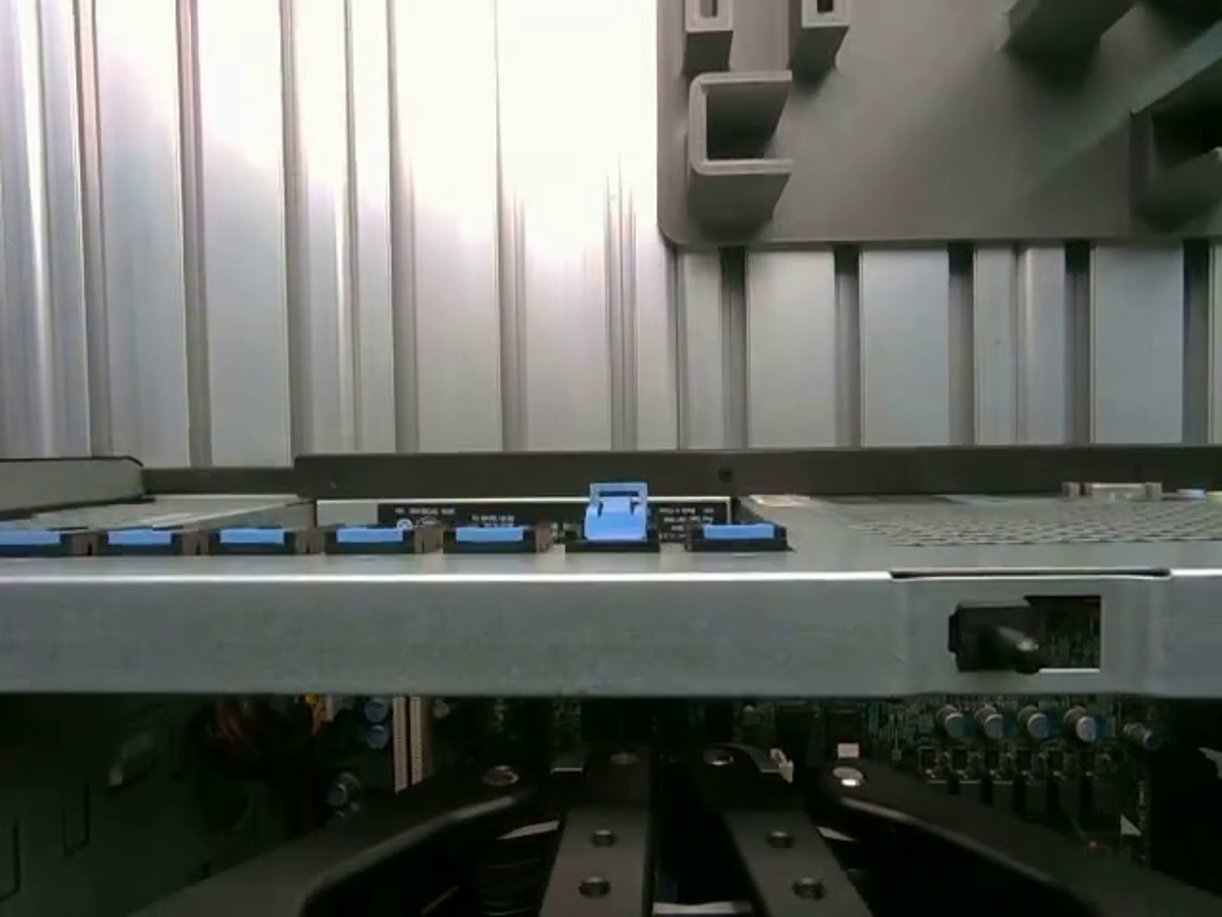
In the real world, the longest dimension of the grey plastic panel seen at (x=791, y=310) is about 0.068 metres.
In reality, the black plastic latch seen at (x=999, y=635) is 0.011 metres wide.
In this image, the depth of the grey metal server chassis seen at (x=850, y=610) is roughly 0.099 metres.
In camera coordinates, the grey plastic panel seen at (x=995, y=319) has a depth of 0.259 metres.
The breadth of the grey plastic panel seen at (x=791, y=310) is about 0.030 metres.
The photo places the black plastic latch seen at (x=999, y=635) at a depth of 0.095 metres.
